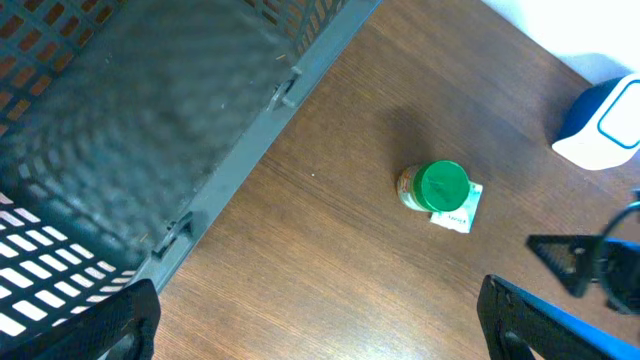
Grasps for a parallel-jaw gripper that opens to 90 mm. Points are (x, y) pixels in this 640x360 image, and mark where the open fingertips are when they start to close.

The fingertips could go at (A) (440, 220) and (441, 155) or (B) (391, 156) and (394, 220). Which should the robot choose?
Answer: A

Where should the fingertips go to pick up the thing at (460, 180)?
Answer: [[430, 155], [435, 219]]

